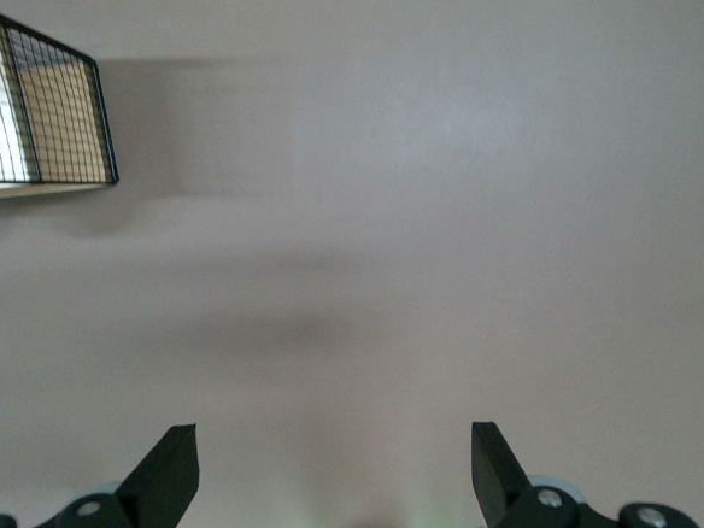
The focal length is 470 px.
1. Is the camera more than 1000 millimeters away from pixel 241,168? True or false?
False.
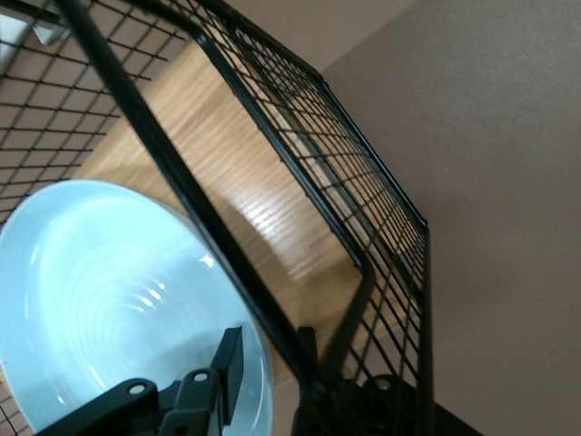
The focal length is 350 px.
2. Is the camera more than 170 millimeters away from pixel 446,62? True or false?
True.
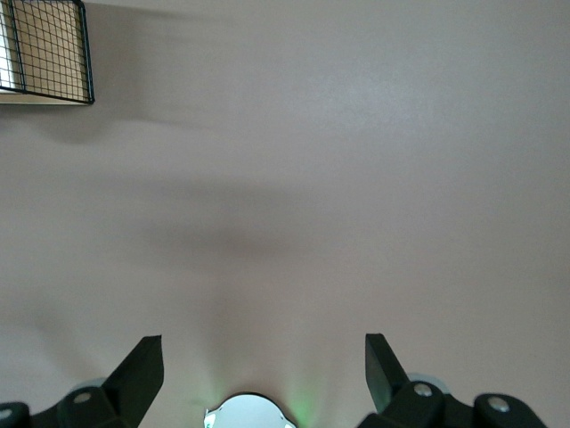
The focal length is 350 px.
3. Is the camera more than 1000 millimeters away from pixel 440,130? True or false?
False.
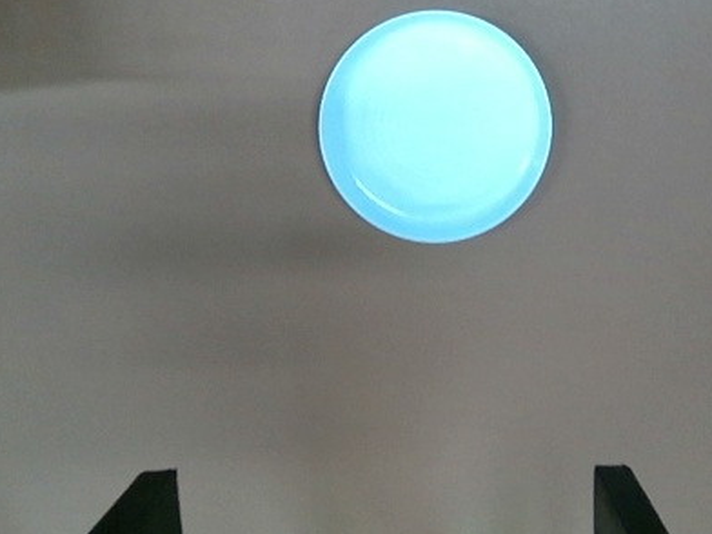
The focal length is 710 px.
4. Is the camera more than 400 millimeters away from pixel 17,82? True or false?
True.
